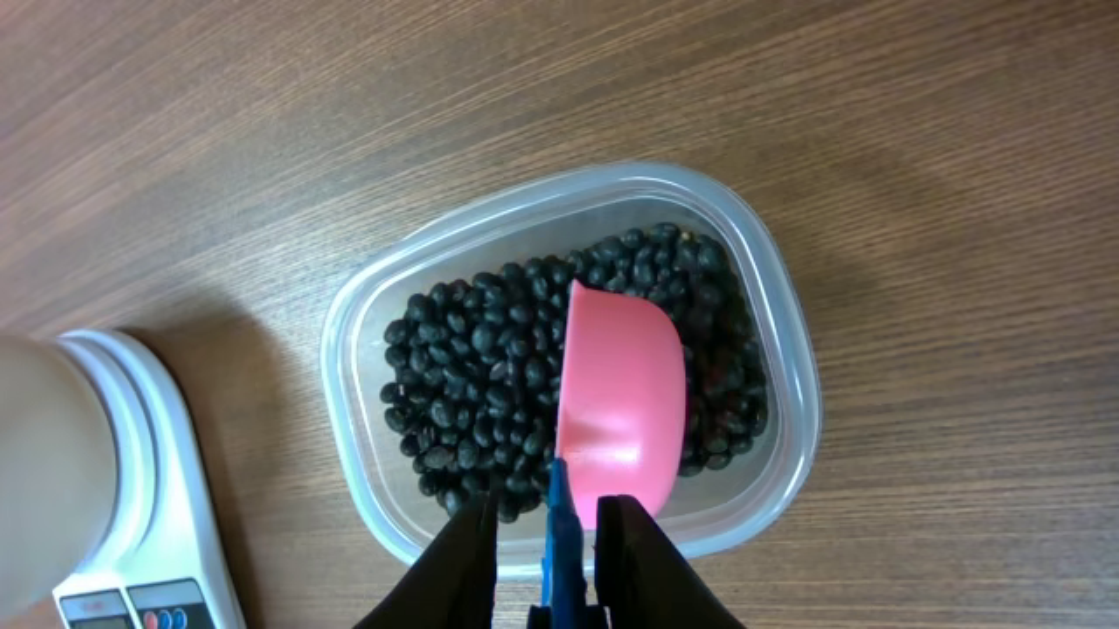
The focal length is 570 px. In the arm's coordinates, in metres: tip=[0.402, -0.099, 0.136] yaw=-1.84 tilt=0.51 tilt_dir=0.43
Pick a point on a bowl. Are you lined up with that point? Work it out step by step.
Bowl: pixel (553, 215)
Spot straight below the gripper: (675, 383)
Gap right in the picture: about -0.028 m
Gap up in the picture: about 0.062 m
Picture right, in the arm's axes = (cos(yaw), sin(yaw)) = (cos(-1.84), sin(-1.84)) = (-0.266, -0.964)
Picture up, in the arm's axes = (-sin(yaw), cos(yaw)) = (0.964, -0.266)
Move = gap right * picture right + gap up * picture up = -0.028 * (-0.266, -0.964) + 0.062 * (0.964, -0.266) = (0.067, 0.010) m
Target = tip + move = (0.402, -0.099) + (0.067, 0.010) = (0.469, -0.089) m
Distance to move = sqrt(0.067^2 + 0.010^2) = 0.068 m
Lined up (within 0.02 m)? 0.068 >= 0.02, so no
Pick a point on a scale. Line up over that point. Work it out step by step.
Scale: pixel (149, 584)
Spot straight below the gripper: (675, 383)
Gap right in the picture: about -0.304 m
Gap up in the picture: about -0.137 m
Picture right, in the arm's axes = (cos(yaw), sin(yaw)) = (cos(-1.84), sin(-1.84)) = (-0.266, -0.964)
Picture up, in the arm's axes = (-sin(yaw), cos(yaw)) = (0.964, -0.266)
Move = gap right * picture right + gap up * picture up = -0.304 * (-0.266, -0.964) + (-0.137) * (0.964, -0.266) = (-0.051, 0.329) m
Target = tip + move = (0.402, -0.099) + (-0.051, 0.329) = (0.351, 0.230) m
Distance to move = sqrt((-0.051)^2 + 0.329^2) = 0.333 m
Lined up to begin with (within 0.02 m)? 0.333 >= 0.02, so no
